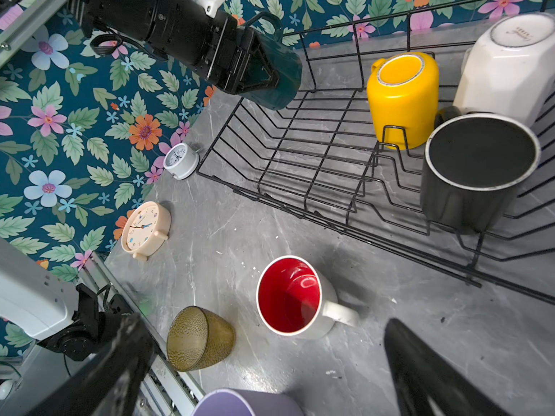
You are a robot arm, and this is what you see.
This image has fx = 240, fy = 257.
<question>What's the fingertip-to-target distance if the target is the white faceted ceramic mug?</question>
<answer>34.3 centimetres</answer>
